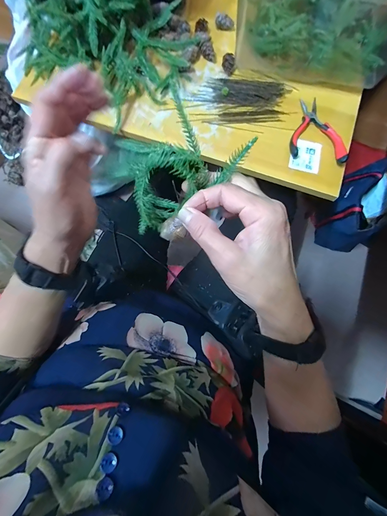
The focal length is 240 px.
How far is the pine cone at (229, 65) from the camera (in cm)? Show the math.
Opposite edges: (227, 53), (229, 76)
True size across the line of sight ≈ 4.3 cm
Size in pixels = sqrt((229 - 227)^2 + (76 - 53)^2) = 23 px
Depth = focal length * true size / size in pixels = 240 * 4.3 / 23 = 44.9 cm
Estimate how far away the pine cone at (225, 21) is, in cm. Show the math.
Opposite edges: (215, 22), (234, 22)
True size across the line of sight ≈ 3.8 cm
Size in pixels = 234 - 215 = 19 px
Depth = focal length * true size / size in pixels = 240 * 3.8 / 19 = 48.0 cm
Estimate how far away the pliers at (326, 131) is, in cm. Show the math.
Opposite edges: (300, 100), (343, 165)
True size across the line of sight ≈ 13.4 cm
Size in pixels = sqrt((343 - 300)^2 + (165 - 100)^2) = 78 px
Depth = focal length * true size / size in pixels = 240 * 13.4 / 78 = 41.2 cm
